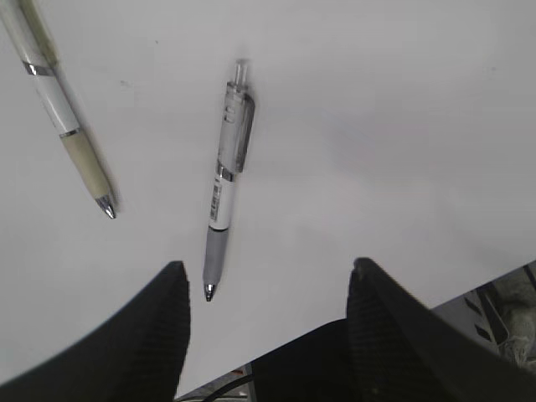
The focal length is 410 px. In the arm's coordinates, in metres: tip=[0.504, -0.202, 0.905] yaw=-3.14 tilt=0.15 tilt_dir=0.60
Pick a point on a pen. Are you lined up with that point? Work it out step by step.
Pen: at (239, 109)
Where the gripper would land: (288, 129)
Offset right in the image ≈ -0.025 m
Offset up in the image ≈ 0.013 m
Image right, in the arm's axes = (cos(yaw), sin(yaw)) = (cos(-3.14), sin(-3.14)) = (-1.000, -0.002)
Image up, in the arm's axes = (-sin(yaw), cos(yaw)) = (0.002, -1.000)
Move = offset right × image right + offset up × image up = -0.025 × (-1.000, -0.002) + 0.013 × (0.002, -1.000) = (0.025, -0.013) m
Target = tip + move = (0.504, -0.202) + (0.025, -0.013) = (0.529, -0.215) m
Distance to move = √(0.025² + (-0.013)²) = 0.028 m
Lined up (within 0.02 m)? 0.028 ≥ 0.02, so no
